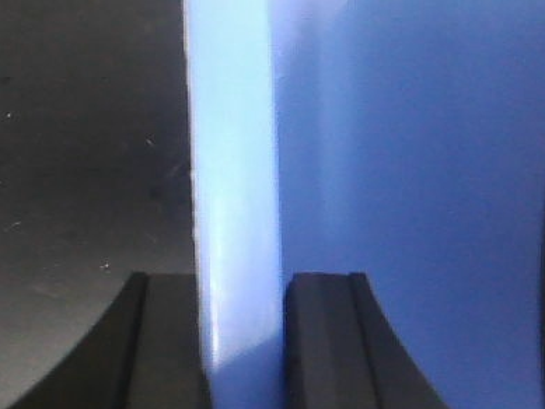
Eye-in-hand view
- the spot at (196, 112) depth estimate: 98 mm
- the spot at (11, 63) depth value: 315 mm
- line length the spot at (307, 70) to the spot at (100, 306): 180 mm
- farther from camera (the spot at (185, 328) vs the spot at (307, 70)): the spot at (307, 70)
